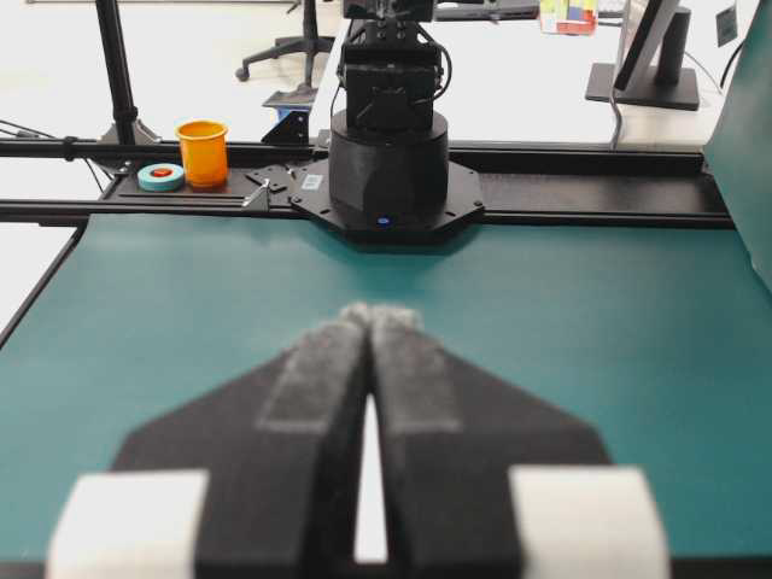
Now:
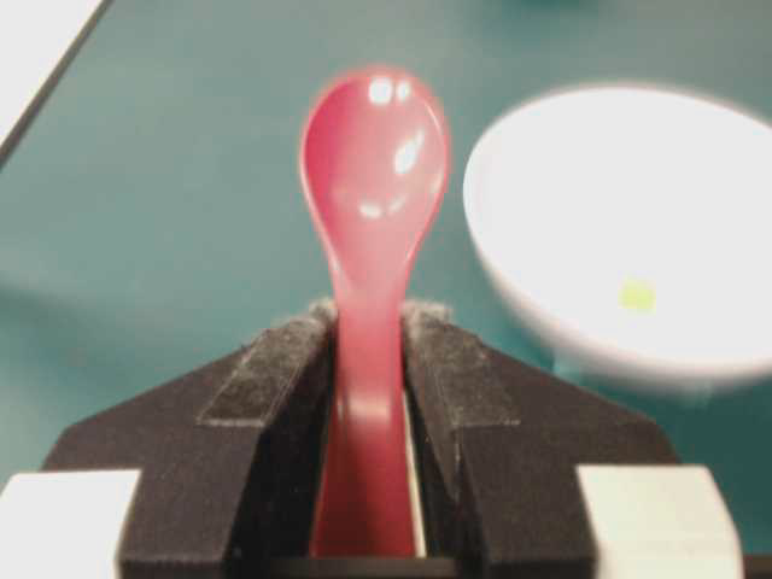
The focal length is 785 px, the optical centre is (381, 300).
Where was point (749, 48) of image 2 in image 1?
[539, 311]
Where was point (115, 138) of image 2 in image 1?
[18, 417]
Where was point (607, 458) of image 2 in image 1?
on the gripper
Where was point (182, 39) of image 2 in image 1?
[84, 324]
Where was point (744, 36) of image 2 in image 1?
[537, 300]
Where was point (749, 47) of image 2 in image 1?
[539, 310]
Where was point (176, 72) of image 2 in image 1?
[75, 355]
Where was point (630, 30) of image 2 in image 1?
[447, 299]
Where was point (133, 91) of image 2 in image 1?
[38, 373]
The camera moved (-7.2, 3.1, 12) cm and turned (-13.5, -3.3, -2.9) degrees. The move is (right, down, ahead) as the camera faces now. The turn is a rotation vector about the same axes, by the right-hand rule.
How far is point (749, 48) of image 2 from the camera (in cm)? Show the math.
Same point in image 1: (539, 311)
Lens distortion: small
Corrected for the turn = (539, 311) rotated by (13.5, 3.3, 2.9) degrees = (595, 132)
Shift in x = 595 - 749 = -154 px
Pixels from centre = 595 - 381 = 214 px
Depth = (focal length × move right - pixels from centre × move ahead) / shift = (785 × (-7.2) - 214 × 12) / (-154) = (-5652 - 2568) / (-154) = -8220 / (-154) = 53.4 cm
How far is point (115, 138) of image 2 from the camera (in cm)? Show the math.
Same point in image 1: (18, 417)
Lens distortion: small
Corrected for the turn = (18, 417) rotated by (13.5, 3.3, 2.9) degrees = (72, 214)
Shift in y = 214 - 138 = 76 px
Pixels from centre = 214 - 300 = -86 px
Depth = (focal length × move down - pixels from centre × move ahead) / shift = (785 × 3.1 - (-86) × 12) / 76 = (2433.5 - (-1032)) / 76 = 3465.5 / 76 = 45.6 cm
